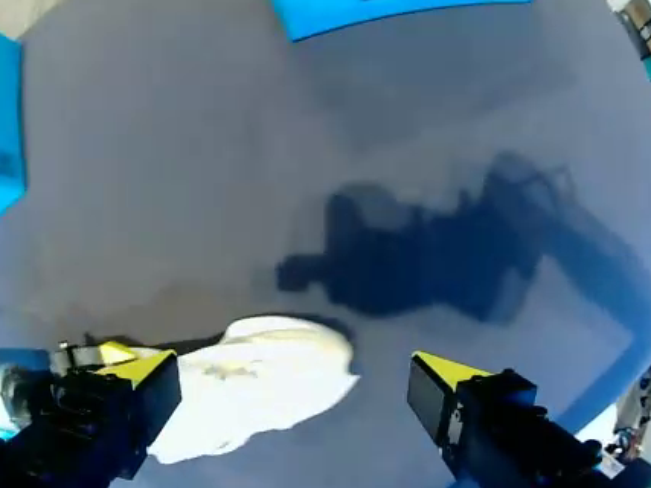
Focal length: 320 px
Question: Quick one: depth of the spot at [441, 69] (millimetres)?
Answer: 299

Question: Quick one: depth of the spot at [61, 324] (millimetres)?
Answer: 305

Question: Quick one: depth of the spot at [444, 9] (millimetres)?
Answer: 296

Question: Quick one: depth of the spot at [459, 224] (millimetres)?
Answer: 308

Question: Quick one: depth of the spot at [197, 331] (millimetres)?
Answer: 308

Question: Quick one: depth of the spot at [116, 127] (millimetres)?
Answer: 295

